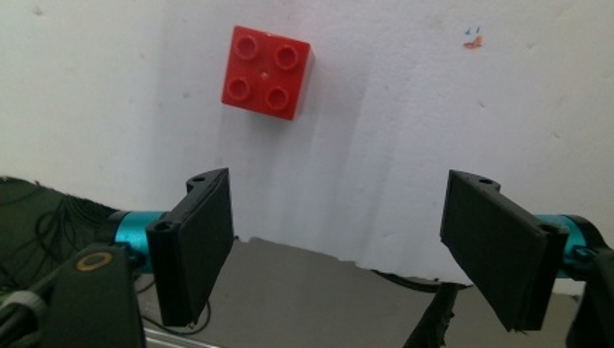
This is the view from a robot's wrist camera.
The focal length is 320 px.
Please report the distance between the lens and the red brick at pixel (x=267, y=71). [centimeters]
Somewhere near 12.5 cm.
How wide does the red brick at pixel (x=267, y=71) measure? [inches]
Something like 1.2 in.
